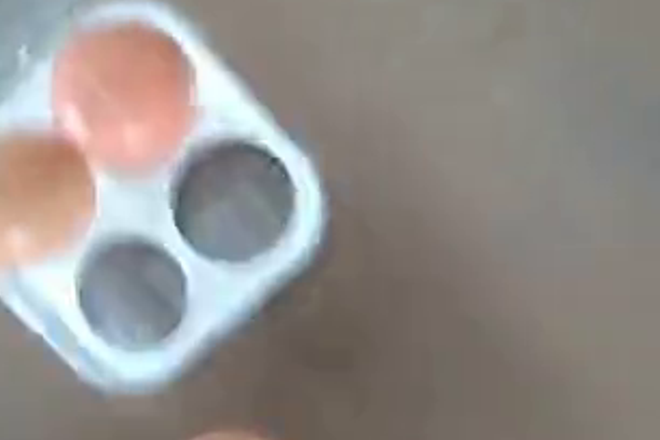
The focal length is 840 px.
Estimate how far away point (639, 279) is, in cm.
28.2
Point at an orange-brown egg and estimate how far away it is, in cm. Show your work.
Position in the image: (124, 74)
Endpoints: (122, 24), (122, 169)
Size in the image = 169 - 24 = 145 px
True size ≈ 4.3 cm
Distance = focal length · true size / size in the image = 840 · 4.3 / 145 = 24.9 cm
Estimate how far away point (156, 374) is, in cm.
27.3
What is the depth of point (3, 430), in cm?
32.1
